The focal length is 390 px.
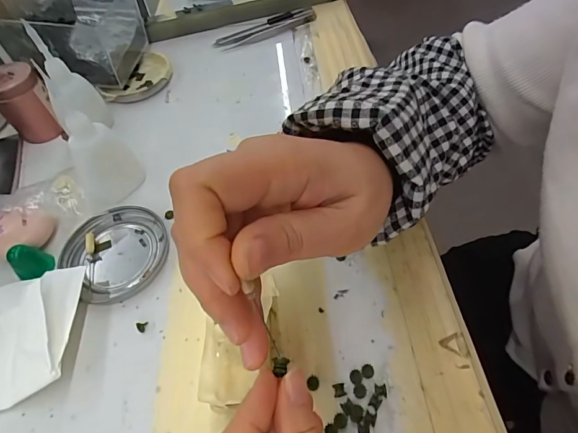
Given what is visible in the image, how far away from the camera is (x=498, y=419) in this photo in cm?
22.8

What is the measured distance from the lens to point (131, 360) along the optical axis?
10.49 inches

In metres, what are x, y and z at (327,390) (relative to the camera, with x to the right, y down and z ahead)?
(0.023, 0.104, 0.245)

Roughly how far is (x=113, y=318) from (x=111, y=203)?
4.03 inches

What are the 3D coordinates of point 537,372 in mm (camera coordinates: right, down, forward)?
(218, 135, 349)

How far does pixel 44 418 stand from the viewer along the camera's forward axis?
0.254 meters

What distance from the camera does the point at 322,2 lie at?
48.9 centimetres

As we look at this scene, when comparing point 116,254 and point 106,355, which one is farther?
point 116,254

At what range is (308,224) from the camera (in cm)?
15.5

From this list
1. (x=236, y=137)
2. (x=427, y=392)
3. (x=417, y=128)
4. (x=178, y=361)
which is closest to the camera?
(x=417, y=128)

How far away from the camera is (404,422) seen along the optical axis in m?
0.232

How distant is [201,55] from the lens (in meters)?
0.444

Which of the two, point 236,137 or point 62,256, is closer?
point 62,256

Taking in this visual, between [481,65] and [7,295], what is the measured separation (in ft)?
1.270

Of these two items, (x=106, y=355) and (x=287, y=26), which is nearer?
(x=106, y=355)

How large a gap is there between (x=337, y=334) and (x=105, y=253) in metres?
0.189

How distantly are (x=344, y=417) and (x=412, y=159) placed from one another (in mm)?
153

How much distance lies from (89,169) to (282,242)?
0.745 feet

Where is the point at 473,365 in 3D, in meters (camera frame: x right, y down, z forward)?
(0.113, 0.090, 0.243)

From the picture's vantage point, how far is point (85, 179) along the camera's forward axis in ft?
1.028

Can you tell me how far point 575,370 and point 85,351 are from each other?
1.022 feet

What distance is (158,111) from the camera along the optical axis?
0.409 meters

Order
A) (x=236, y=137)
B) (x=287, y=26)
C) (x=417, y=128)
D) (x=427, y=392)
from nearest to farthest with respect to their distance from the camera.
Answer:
(x=417, y=128) → (x=427, y=392) → (x=236, y=137) → (x=287, y=26)
